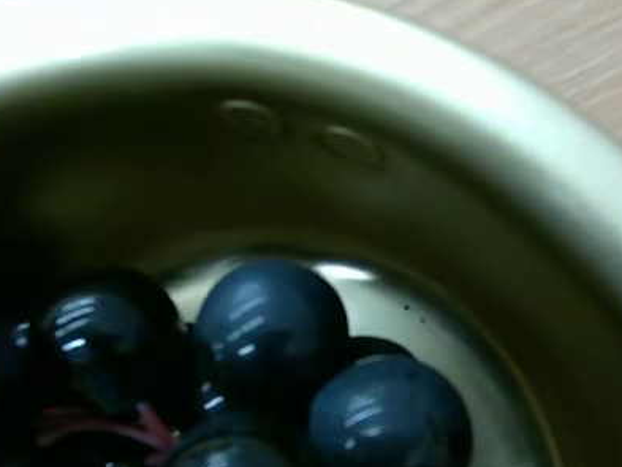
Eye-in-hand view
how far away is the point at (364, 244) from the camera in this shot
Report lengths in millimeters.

128 millimeters

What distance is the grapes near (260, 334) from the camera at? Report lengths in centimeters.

8.7 centimeters

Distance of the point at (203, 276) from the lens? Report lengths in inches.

5.4 inches

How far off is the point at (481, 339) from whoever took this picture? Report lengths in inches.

4.9 inches

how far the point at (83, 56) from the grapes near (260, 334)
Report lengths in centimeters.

4.1 centimeters

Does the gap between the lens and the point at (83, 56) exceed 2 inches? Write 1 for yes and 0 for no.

1

